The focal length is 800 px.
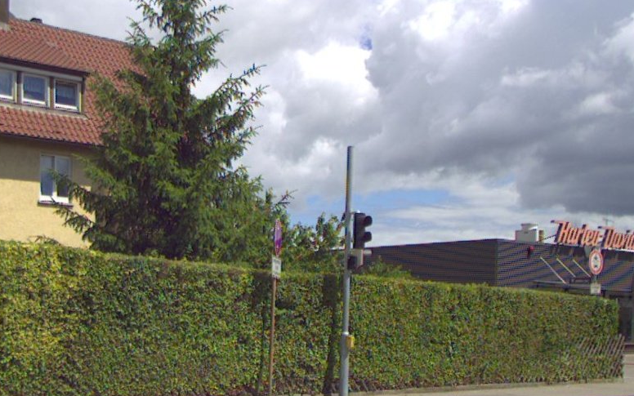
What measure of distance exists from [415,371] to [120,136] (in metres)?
7.40

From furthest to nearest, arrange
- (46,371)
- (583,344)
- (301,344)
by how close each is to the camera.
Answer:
(583,344) → (301,344) → (46,371)

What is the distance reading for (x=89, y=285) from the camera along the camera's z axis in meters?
10.9

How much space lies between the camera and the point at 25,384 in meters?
10.1

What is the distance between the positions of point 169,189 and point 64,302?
196 inches

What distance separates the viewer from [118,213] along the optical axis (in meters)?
16.1

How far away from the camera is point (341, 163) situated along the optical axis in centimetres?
1448

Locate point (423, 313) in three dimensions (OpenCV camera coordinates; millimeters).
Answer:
(2025, 2161, 16034)

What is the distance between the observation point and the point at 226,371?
1259cm

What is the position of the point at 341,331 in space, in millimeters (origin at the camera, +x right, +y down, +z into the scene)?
(424, 2217, 14011)

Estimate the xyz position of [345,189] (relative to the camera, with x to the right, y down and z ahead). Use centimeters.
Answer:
(46, -12, 1437)

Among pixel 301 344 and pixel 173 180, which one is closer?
pixel 301 344

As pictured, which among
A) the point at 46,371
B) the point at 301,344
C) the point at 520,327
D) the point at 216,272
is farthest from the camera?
the point at 520,327

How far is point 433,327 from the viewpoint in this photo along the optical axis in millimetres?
16271

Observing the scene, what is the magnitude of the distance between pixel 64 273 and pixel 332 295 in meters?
5.30

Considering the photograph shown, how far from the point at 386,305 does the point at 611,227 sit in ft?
80.5

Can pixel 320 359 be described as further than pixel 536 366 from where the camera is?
No

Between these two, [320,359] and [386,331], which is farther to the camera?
[386,331]

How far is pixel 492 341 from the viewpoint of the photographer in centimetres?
1764

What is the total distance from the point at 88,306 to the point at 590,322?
44.1 ft

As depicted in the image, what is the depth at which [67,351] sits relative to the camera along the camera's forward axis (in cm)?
1059

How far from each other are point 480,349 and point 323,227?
10749 millimetres

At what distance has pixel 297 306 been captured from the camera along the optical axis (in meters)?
13.8
